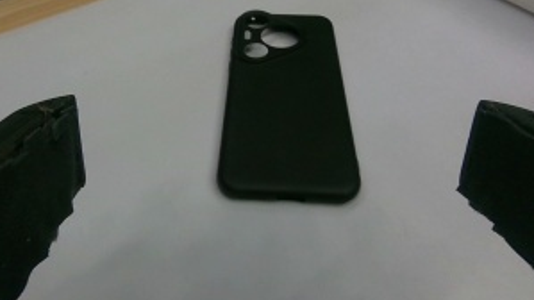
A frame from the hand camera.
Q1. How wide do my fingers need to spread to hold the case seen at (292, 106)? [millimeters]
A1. 76 mm

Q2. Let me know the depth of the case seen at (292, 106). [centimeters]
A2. 24.2 cm

